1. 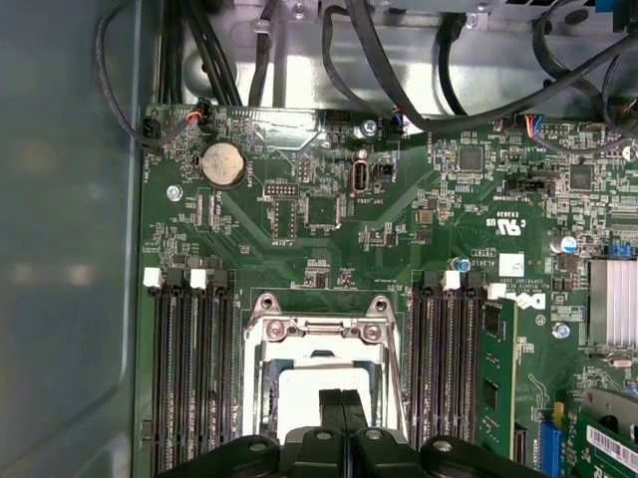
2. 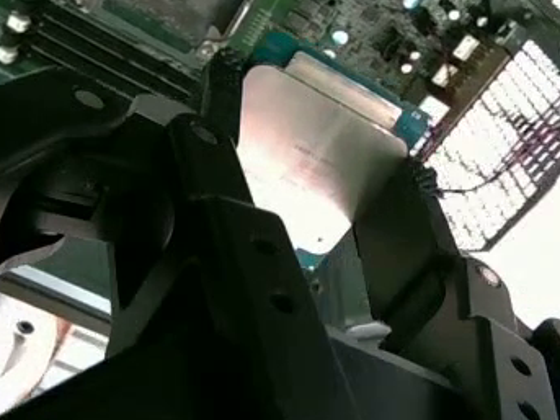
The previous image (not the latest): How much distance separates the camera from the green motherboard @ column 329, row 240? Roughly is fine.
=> Around 19 cm
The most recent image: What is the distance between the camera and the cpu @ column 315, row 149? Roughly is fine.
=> Around 15 cm
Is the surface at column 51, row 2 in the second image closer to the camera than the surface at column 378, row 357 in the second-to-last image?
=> No
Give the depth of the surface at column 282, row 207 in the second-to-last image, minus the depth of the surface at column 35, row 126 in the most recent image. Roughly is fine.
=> 10 cm
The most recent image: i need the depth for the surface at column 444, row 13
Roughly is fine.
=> Around 34 cm
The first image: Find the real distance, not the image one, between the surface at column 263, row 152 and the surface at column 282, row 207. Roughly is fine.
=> Around 3 cm
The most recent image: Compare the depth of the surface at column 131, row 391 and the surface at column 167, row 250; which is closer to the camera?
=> The surface at column 131, row 391
